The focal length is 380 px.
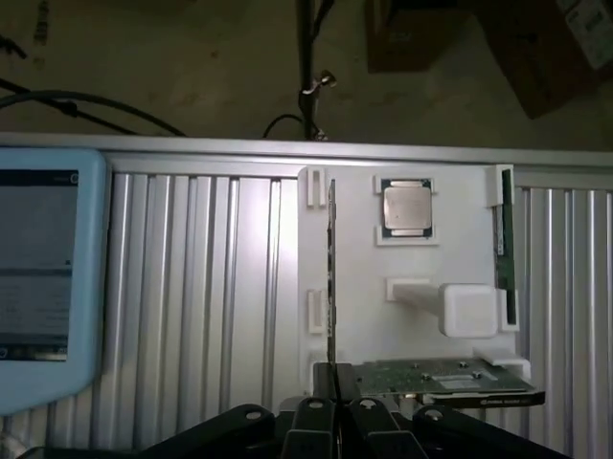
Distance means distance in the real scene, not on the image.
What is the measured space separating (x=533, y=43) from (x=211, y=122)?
99.1 centimetres

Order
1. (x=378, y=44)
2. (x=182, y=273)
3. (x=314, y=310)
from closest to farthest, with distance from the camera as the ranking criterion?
(x=314, y=310), (x=182, y=273), (x=378, y=44)

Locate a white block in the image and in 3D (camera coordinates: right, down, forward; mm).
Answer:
(468,309), at (87, 40, 200)

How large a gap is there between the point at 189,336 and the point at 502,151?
0.342m

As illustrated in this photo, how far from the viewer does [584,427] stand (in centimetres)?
33.9

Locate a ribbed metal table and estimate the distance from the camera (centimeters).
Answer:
(211, 277), 35.2 centimeters

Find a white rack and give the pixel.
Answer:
[370,287]

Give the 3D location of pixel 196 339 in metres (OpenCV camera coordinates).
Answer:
(-0.100, 0.098, 0.346)

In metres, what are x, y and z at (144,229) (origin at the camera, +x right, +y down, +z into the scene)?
(-0.152, -0.004, 0.354)

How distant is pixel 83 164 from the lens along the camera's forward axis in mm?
321

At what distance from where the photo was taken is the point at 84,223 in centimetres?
32.0

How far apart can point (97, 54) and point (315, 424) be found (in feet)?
4.861

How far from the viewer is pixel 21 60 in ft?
4.036

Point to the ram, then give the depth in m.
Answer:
(506, 249), 0.329 m

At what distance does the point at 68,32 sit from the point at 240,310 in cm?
137.5

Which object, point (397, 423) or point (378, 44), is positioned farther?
point (378, 44)

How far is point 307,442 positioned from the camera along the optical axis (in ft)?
0.281

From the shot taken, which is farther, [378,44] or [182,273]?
[378,44]

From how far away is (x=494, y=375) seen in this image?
0.286 meters

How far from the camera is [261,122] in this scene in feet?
3.962

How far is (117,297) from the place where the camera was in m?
0.348
